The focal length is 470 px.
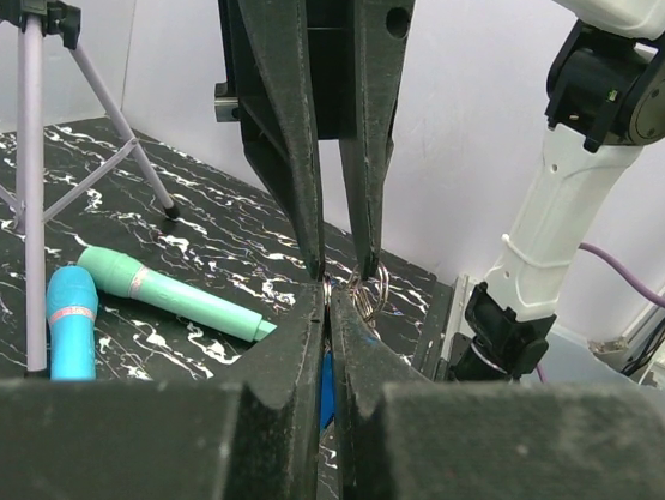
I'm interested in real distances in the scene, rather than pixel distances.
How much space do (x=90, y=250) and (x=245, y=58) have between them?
408 millimetres

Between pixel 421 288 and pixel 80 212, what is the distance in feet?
1.67

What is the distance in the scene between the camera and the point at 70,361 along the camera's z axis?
0.39 meters

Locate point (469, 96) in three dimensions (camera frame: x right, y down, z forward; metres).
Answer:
(0.210, -0.236, 0.717)

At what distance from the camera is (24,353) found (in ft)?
1.36

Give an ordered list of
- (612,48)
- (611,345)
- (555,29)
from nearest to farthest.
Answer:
(612,48) < (555,29) < (611,345)

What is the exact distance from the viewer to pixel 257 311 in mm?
571

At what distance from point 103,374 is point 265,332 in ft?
0.53

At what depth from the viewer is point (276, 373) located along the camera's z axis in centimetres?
8.1

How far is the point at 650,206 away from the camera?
699mm

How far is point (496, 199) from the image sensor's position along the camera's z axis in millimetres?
765

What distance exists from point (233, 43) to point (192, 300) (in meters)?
0.38

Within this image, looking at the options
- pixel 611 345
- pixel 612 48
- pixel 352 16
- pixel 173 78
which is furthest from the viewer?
pixel 173 78

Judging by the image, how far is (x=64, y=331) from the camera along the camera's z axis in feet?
1.33

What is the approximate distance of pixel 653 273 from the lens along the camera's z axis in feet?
2.41

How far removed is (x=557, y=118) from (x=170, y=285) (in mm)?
410

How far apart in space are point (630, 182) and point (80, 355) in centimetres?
74.9

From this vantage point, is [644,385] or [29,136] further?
[644,385]

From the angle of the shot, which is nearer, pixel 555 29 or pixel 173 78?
pixel 555 29

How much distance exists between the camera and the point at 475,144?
29.17 inches

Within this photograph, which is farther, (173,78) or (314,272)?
(173,78)

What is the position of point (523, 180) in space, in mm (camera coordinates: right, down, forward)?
(302, -110, 739)

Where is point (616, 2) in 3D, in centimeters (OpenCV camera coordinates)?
(18.8, -16.3, 30.4)
